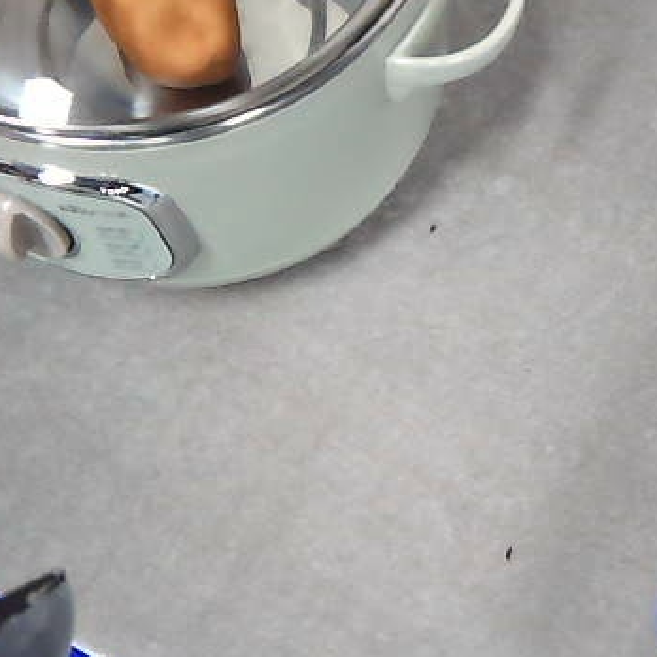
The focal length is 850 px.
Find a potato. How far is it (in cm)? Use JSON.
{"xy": [165, 29], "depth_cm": 33.4}
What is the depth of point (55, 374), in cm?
41.2
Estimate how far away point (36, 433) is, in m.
0.405
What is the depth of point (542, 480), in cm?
40.0
